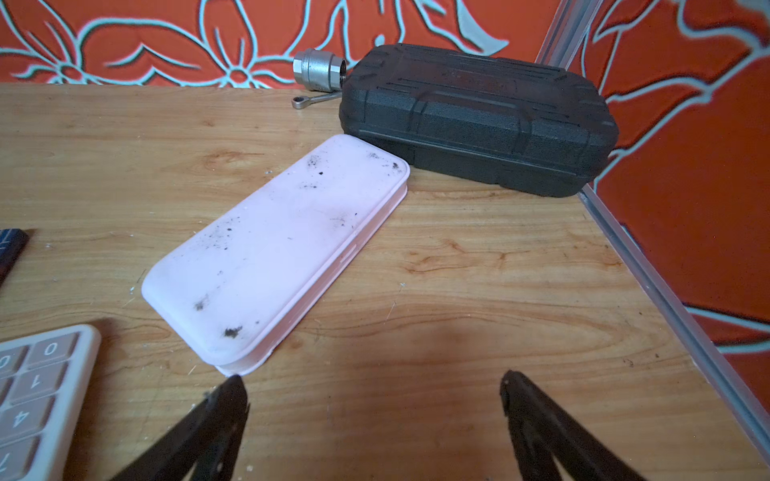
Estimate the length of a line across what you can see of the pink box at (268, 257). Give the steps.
Real size ~ 19.5 cm
Endpoints: (183, 338), (382, 149)
Size in the image = sqrt((382 - 183)**2 + (338 - 149)**2) = 274 px
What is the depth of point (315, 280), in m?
0.172
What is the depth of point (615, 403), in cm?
16.1
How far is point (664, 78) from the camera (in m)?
0.266
